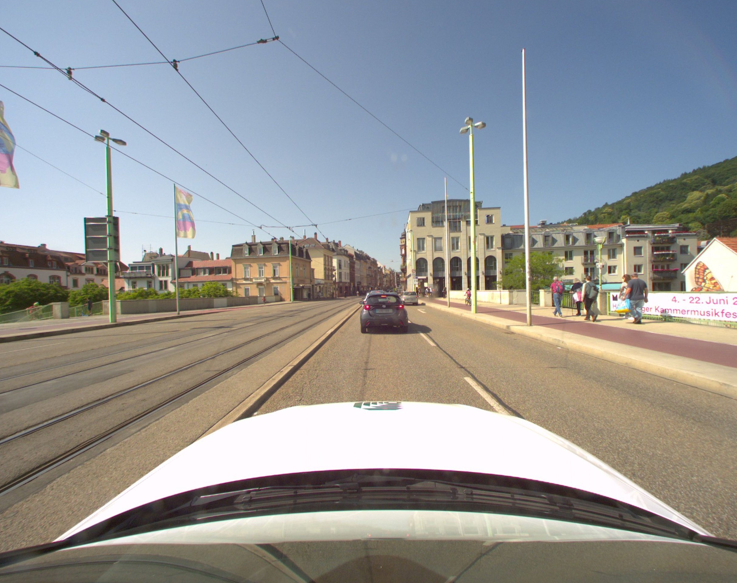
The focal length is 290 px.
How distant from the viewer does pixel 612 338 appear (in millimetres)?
7384

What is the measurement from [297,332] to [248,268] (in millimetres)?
47124

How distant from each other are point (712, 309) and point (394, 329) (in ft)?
32.1

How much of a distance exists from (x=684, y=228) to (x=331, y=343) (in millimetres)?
64666

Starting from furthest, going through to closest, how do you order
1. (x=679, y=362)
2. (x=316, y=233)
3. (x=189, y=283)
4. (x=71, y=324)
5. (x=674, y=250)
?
(x=316, y=233) → (x=189, y=283) → (x=674, y=250) → (x=71, y=324) → (x=679, y=362)

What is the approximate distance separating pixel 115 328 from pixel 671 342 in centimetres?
2275

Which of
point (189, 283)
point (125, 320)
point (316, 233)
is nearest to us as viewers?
point (125, 320)

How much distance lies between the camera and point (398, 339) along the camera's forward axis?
9068 mm

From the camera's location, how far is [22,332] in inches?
524

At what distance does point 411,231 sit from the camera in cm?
4600

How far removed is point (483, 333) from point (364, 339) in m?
4.25

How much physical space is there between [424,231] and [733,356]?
149 feet

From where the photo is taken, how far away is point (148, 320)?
1911 centimetres

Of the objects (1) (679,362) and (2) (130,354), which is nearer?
(1) (679,362)

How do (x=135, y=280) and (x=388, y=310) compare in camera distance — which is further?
(x=135, y=280)

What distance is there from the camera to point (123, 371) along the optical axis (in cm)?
573

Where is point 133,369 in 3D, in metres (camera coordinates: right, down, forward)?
(-4.65, 1.52, 5.90)

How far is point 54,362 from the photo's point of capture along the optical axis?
6807mm

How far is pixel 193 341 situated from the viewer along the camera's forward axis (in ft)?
30.6

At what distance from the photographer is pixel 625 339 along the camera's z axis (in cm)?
712

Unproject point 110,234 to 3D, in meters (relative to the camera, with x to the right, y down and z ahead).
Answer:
(-14.87, -3.25, 17.16)

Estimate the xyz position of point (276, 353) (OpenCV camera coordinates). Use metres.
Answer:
(-2.17, 1.45, 6.98)
